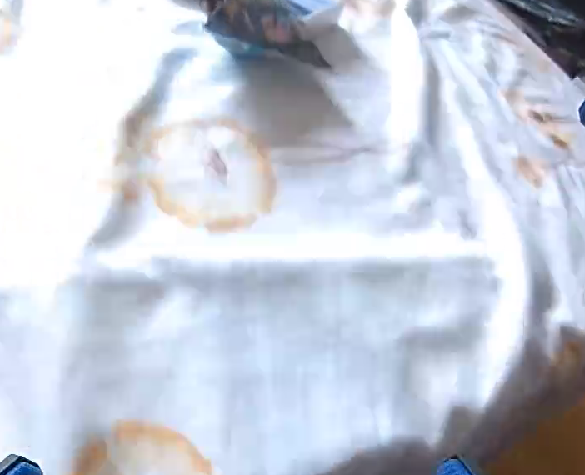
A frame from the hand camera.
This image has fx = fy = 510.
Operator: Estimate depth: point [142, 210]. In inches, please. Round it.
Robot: 8 inches
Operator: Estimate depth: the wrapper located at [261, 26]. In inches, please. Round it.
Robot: 12 inches
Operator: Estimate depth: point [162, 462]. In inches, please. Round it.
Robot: 6 inches
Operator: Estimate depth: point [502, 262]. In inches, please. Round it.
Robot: 11 inches
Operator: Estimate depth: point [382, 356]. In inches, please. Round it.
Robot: 8 inches
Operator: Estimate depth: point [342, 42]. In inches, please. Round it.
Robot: 15 inches
